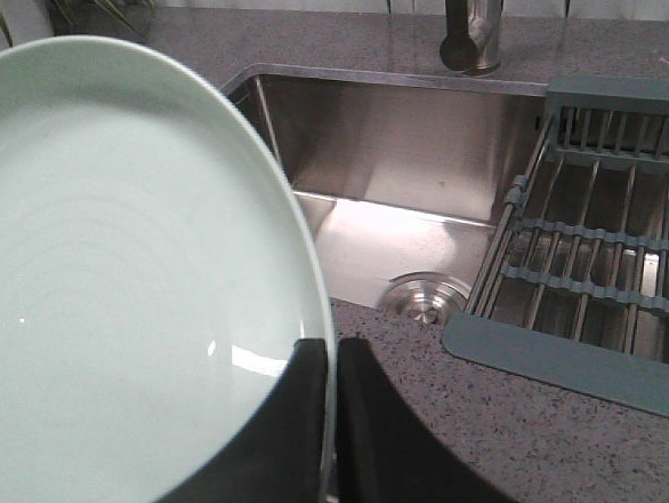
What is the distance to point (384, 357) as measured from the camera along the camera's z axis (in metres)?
0.36

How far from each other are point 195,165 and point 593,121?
543mm

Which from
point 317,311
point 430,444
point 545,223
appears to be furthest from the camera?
point 545,223

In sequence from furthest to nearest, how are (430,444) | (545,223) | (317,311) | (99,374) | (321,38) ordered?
1. (321,38)
2. (545,223)
3. (99,374)
4. (317,311)
5. (430,444)

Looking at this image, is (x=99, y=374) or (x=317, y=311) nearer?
(x=317, y=311)

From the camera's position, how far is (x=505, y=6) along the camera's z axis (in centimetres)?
74.0

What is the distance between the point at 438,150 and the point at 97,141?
0.58m

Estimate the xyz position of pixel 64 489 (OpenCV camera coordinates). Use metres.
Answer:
(-0.073, 0.064, 0.154)

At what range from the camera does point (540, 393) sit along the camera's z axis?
1.078 feet

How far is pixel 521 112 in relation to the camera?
63.0cm

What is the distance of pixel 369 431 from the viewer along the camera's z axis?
0.268 ft

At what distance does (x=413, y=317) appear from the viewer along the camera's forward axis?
2.195 feet

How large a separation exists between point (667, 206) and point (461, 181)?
0.24m

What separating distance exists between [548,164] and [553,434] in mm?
387

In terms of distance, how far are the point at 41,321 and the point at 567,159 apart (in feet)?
1.90

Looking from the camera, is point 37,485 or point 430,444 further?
point 37,485

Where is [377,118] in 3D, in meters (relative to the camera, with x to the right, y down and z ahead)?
(0.054, -0.171, 0.719)

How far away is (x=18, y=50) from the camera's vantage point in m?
0.16

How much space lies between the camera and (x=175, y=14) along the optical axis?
95.1 centimetres

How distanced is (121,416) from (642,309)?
16.37 inches

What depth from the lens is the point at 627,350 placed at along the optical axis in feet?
1.36

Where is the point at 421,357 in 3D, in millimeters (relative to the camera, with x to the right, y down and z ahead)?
(55, 67, 360)
